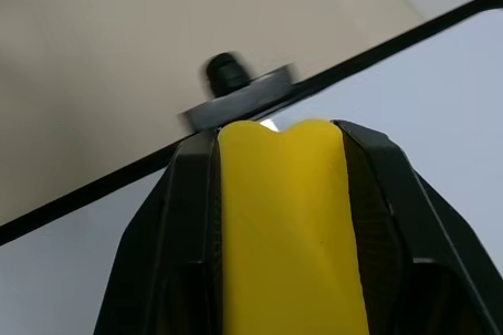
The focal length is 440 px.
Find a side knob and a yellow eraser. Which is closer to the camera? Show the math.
Side knob: pixel (227, 70), depth: about 13.1 cm
Yellow eraser: pixel (291, 249), depth: about 8.1 cm
Depths: 8.1 < 13.1
Answer: yellow eraser
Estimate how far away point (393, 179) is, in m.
0.074
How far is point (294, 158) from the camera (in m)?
0.095
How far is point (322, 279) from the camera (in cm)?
7.9
